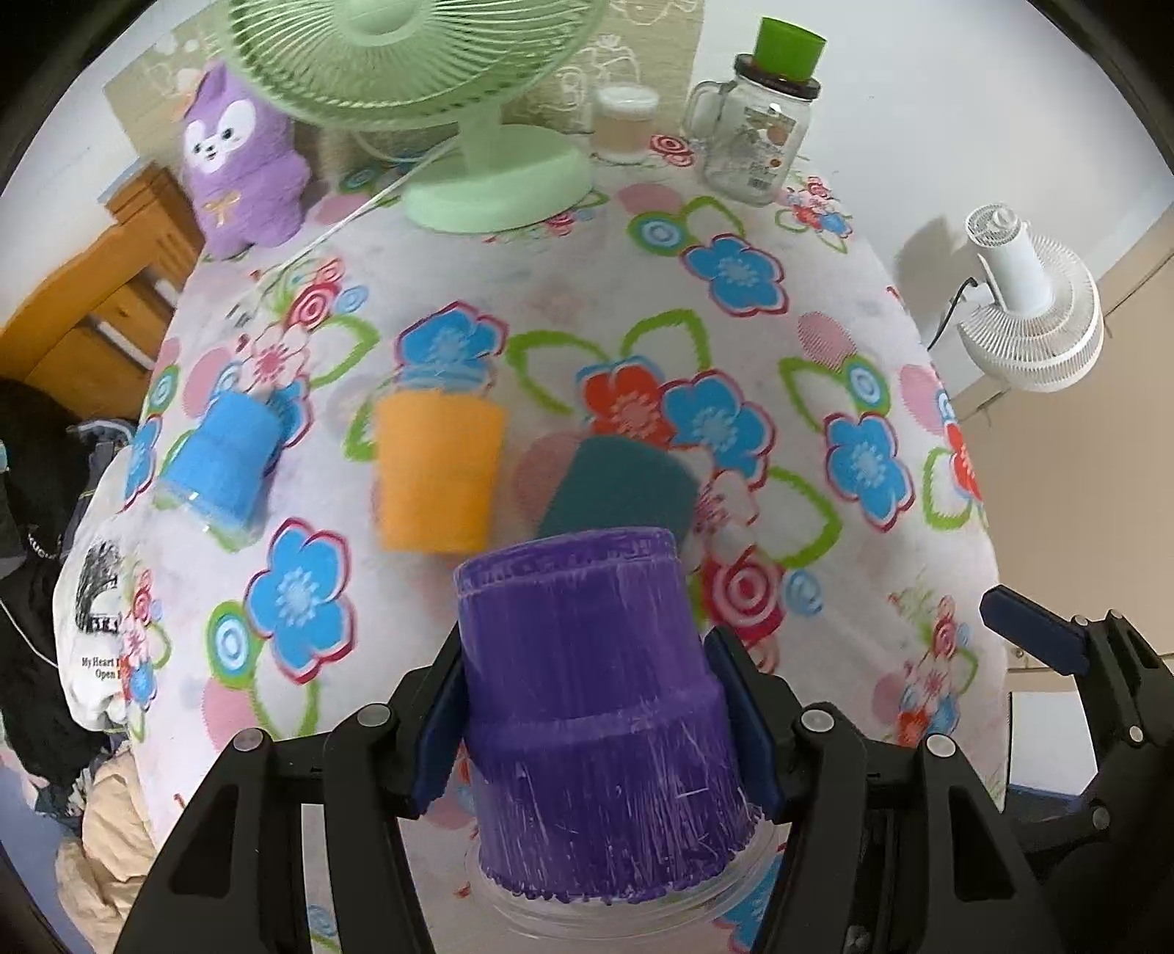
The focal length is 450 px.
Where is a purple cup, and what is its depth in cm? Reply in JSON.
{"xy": [601, 746], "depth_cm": 7.1}
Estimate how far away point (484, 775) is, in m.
0.08
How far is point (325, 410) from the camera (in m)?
0.26
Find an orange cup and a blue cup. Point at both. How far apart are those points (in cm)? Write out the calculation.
Orange cup: pixel (438, 442), depth ≈ 18.9 cm
Blue cup: pixel (213, 475), depth ≈ 18.5 cm
Offset in the image plane ≈ 14.3 cm
Depth offset = 18.9 − 18.5 = 0.4 cm
Total distance = √(offset in the image plane² + depth offset²) = √(14.3² + 0.4²) = 14.3 cm
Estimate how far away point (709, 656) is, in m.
0.10
